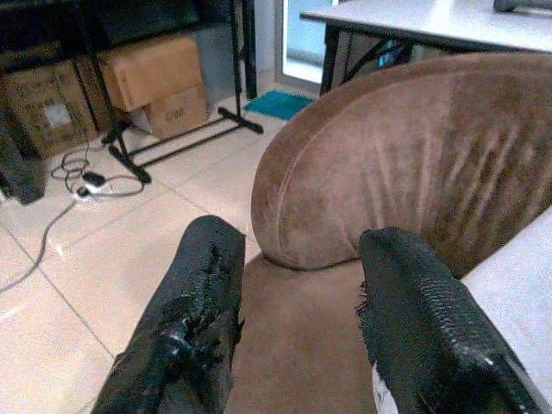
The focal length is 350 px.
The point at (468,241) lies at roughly 58.4 centimetres from the camera.
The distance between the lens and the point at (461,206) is 57.5 centimetres.
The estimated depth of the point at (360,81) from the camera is 61.5 centimetres.
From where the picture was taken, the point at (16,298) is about 104.2 centimetres away.
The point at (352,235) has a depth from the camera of 63.1 centimetres.
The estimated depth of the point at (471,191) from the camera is 56.3 centimetres.
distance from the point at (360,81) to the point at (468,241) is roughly 33.0 centimetres
